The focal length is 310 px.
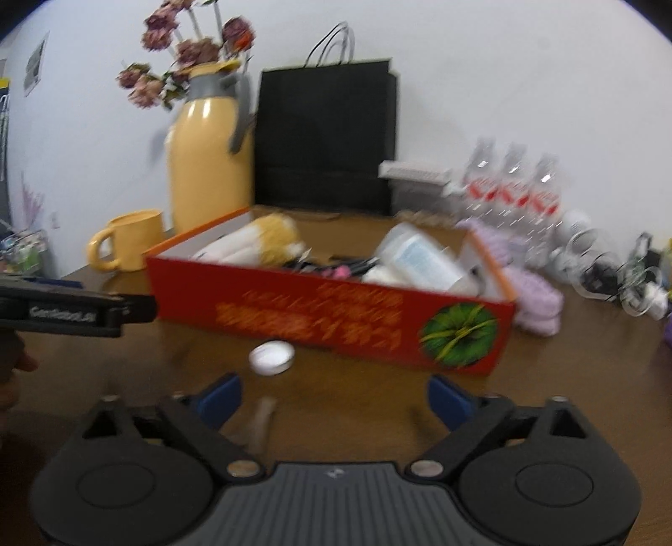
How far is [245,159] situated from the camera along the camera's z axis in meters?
0.433

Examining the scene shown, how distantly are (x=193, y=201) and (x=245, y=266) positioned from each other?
0.269 meters

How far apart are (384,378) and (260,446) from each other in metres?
0.108

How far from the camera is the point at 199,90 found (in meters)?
0.364

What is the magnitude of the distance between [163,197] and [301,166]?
0.518 metres

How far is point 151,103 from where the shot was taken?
0.436 m

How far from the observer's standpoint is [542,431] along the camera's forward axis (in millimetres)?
64

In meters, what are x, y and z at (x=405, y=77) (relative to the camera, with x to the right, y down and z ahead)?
(0.131, -0.431, 0.475)

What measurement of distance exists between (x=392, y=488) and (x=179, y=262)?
25.4 cm

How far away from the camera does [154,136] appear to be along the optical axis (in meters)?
0.697

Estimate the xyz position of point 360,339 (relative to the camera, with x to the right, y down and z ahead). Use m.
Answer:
(0.019, 0.029, 0.242)

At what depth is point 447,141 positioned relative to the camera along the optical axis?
1.665 feet

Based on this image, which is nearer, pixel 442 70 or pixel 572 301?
pixel 572 301

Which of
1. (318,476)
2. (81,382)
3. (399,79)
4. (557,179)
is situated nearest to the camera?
(318,476)

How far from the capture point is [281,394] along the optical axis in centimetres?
21.3

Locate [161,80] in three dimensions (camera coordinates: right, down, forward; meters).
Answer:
(-0.344, -0.436, 0.423)

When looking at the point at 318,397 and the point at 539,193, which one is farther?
the point at 539,193

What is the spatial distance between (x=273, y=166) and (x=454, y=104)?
14.26 inches

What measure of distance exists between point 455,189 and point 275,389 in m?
0.378

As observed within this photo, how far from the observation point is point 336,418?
0.197 m

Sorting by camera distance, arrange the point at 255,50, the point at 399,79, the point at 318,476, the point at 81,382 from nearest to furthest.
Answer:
1. the point at 318,476
2. the point at 81,382
3. the point at 399,79
4. the point at 255,50

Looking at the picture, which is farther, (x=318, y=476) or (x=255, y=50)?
(x=255, y=50)

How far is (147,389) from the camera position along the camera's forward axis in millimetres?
201
